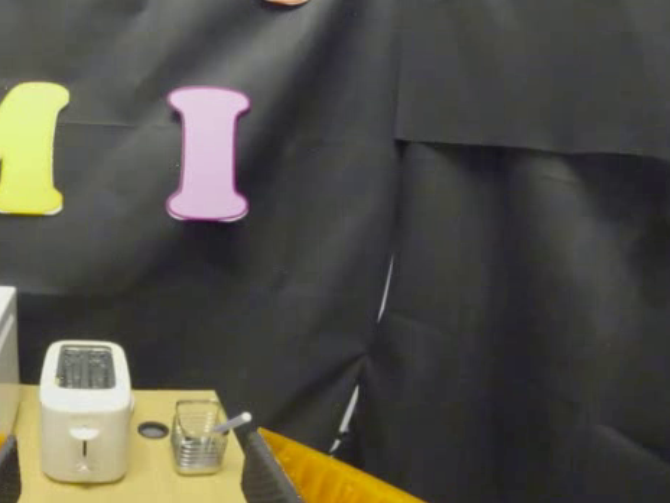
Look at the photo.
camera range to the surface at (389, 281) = 43.5 inches
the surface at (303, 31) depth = 36.3 inches
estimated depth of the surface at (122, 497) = 20.2 inches
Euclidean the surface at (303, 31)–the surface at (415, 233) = 21.4 inches
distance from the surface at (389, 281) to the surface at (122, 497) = 30.7 inches
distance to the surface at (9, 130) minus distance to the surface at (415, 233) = -12.3 inches
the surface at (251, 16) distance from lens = 35.1 inches
